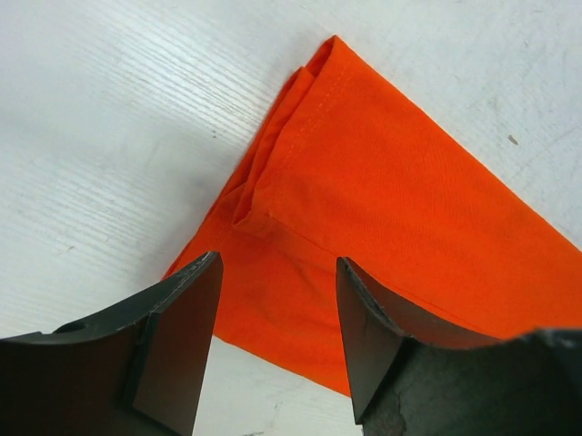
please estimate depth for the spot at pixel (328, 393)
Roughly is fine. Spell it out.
Thirty centimetres
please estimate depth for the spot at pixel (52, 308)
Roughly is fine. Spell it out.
Twenty-two centimetres
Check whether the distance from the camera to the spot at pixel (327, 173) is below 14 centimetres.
Nope
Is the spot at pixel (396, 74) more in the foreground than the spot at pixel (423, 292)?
Yep
